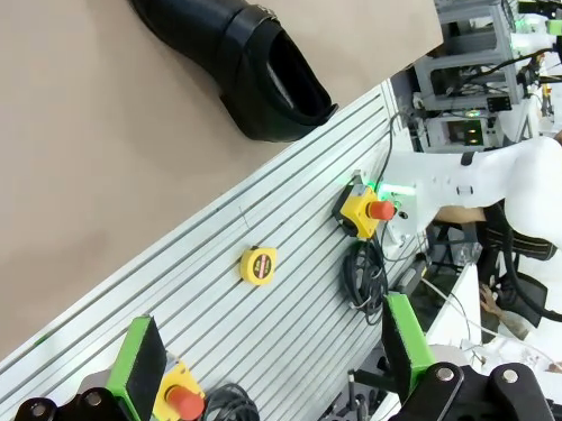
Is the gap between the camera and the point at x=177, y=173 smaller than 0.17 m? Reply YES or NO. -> NO
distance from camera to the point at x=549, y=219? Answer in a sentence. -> The depth of the point at x=549, y=219 is 67 cm.
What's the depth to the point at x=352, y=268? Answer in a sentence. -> Seen from the camera, the point at x=352, y=268 lies at a depth of 81 cm.
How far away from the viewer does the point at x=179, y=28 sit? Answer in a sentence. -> The camera sees the point at x=179, y=28 at a depth of 33 cm.
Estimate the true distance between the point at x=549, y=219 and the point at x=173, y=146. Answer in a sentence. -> The estimated distance from the point at x=173, y=146 to the point at x=549, y=219 is 69 cm.
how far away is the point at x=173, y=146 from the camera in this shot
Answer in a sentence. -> From the lens, the point at x=173, y=146 is about 38 cm away.
